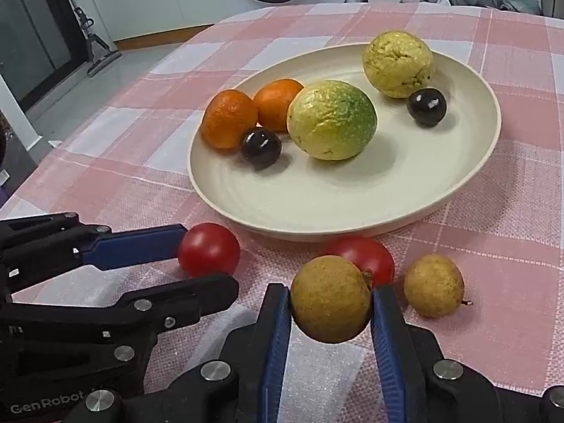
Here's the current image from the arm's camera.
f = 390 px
the orange @ (232, 113) width estimate: 4.4 cm
camera-to-cream plate distance: 24.0 cm
distance between the orange @ (232, 113) and the wrinkled yellow-green fruit @ (396, 58): 12.3 cm
